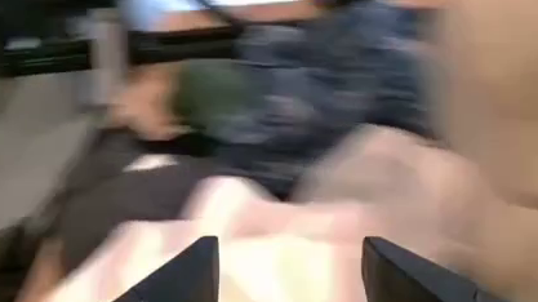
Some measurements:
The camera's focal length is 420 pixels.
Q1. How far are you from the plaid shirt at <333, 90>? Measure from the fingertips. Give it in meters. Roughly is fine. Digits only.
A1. 0.32

